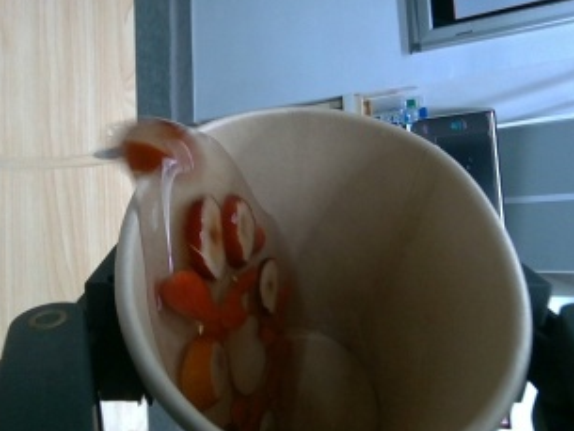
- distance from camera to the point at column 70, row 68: 0.4 m.
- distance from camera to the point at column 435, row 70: 1.4 m.
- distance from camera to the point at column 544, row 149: 1.9 m.
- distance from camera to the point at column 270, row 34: 1.5 m.
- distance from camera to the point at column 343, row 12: 1.4 m.
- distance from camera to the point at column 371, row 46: 1.4 m.
